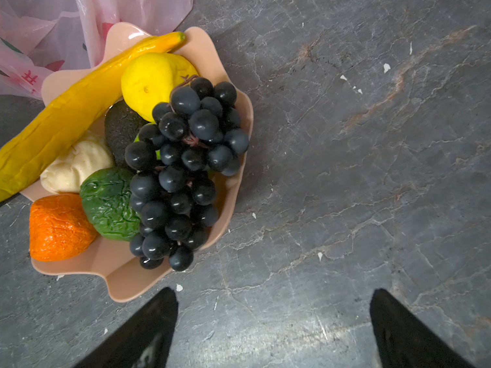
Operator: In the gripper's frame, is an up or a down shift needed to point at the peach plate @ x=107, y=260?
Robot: Down.
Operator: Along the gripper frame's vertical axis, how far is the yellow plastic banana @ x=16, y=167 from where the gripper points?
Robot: 0.019 m up.
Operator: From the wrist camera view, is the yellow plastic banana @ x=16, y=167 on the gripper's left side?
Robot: Yes.
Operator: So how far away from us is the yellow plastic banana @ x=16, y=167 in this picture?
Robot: ~0.160 m.
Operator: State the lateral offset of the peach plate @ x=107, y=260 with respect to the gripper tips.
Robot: 0.159 m left.
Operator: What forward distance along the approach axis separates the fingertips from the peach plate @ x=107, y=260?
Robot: ~0.092 m.
